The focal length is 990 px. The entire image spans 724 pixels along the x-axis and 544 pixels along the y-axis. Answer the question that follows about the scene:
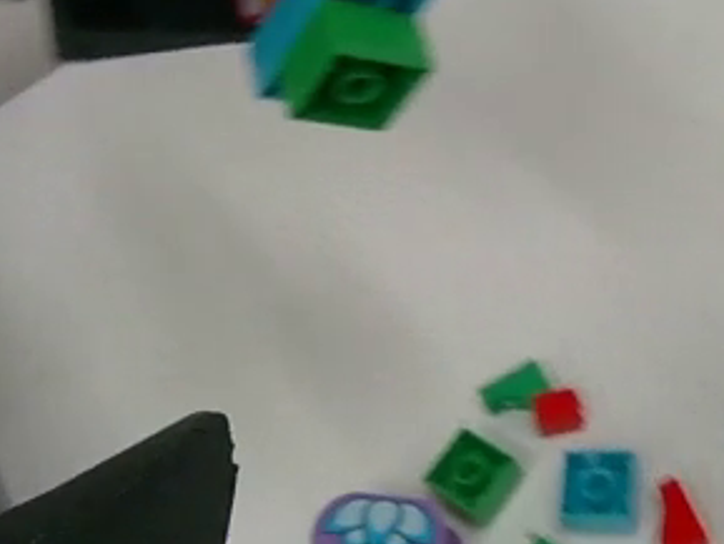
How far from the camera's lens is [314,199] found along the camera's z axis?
612 millimetres

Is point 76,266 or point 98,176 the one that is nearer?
point 76,266

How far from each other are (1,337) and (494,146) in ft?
1.05

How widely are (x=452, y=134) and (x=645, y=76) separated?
0.12 m

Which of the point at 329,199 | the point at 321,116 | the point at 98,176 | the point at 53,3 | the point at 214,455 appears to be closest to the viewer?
the point at 214,455

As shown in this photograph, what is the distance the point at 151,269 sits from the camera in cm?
62.7

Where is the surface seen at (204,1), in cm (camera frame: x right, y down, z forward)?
(-4.9, -8.5, 32.6)

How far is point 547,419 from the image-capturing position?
0.46 m

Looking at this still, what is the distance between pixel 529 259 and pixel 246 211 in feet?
0.62

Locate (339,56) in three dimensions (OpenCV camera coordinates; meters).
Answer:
(-0.005, -0.057, 0.270)

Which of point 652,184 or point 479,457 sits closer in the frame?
point 479,457

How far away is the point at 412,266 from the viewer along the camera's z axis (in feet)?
1.82

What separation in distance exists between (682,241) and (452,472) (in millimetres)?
171

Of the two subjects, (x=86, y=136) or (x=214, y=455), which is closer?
(x=214, y=455)

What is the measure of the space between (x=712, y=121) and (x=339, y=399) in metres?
0.26

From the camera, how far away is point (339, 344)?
542mm

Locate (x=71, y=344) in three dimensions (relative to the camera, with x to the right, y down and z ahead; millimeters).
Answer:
(-168, 43, 615)

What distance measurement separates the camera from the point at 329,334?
549 mm

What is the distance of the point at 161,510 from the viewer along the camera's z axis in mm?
125

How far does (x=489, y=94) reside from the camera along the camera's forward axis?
612 mm

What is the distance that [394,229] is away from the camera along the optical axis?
57.6cm

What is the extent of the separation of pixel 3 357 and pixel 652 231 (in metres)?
0.39

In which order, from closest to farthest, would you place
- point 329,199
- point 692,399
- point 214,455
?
point 214,455, point 692,399, point 329,199
